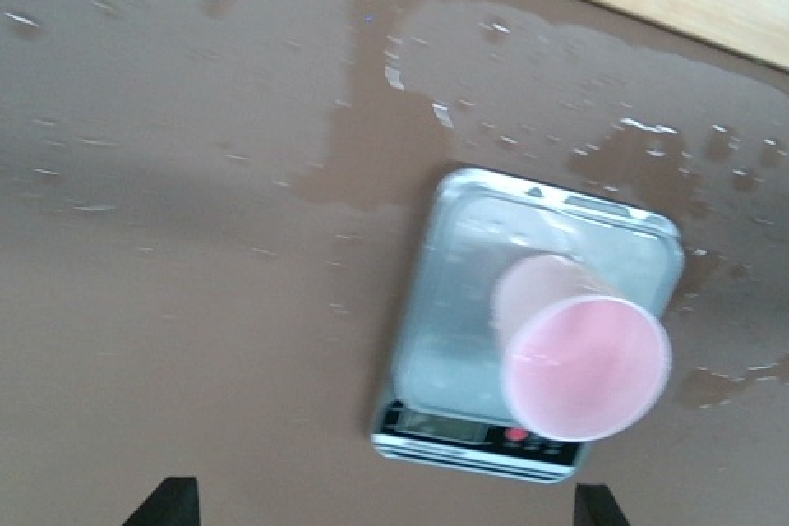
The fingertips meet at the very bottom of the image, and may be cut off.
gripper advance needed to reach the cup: 167 mm
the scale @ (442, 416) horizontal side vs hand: Right
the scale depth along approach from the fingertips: 251 mm
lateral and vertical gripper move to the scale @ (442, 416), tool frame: Right 20 mm, then down 52 mm
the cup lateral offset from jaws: Right 91 mm
